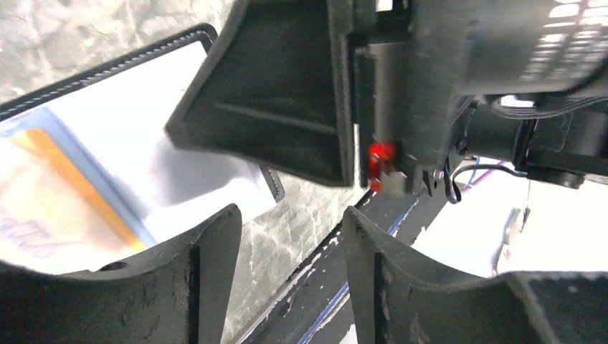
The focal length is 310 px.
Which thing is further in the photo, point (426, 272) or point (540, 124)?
point (540, 124)

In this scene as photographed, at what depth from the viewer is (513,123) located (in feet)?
1.067

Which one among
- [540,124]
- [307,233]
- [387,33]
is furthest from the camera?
[540,124]

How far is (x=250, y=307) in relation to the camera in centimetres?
22.4

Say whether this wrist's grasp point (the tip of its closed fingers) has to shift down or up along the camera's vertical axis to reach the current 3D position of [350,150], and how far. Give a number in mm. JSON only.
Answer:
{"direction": "up", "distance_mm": 24}

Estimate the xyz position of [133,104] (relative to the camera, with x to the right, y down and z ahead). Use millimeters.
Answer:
(-78, -32, 142)

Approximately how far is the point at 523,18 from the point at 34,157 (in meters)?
0.167

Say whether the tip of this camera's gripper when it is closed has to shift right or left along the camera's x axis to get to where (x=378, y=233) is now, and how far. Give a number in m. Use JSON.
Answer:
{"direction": "right", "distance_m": 0.031}

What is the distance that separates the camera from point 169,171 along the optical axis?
161 mm

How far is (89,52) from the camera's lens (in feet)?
0.420

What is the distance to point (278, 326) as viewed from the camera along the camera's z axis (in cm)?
25.0

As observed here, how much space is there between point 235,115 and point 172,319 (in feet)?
0.215

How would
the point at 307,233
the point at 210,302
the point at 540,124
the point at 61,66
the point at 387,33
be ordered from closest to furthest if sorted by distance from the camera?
the point at 387,33 < the point at 210,302 < the point at 61,66 < the point at 307,233 < the point at 540,124

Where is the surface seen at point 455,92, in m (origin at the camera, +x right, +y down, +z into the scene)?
(0.032, -0.017, 0.065)

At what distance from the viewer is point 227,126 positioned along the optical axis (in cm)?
11.2

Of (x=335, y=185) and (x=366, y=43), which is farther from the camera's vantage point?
(x=335, y=185)

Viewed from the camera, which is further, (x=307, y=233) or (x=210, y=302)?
(x=307, y=233)

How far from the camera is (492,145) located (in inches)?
13.51

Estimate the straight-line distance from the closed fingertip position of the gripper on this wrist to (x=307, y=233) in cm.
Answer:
10.2

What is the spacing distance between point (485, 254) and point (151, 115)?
2.151 feet

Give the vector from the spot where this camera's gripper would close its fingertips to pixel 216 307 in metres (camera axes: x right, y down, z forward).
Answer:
(-0.025, 0.030, -0.041)

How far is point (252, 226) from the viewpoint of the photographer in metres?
0.207

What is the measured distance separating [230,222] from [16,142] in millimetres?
88

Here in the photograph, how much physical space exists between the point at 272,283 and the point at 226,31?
19.3 centimetres

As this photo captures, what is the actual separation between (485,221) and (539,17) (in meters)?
0.574

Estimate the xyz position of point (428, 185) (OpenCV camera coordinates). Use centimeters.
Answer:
(14.3, 1.3, 35.2)

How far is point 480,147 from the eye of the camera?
0.356m
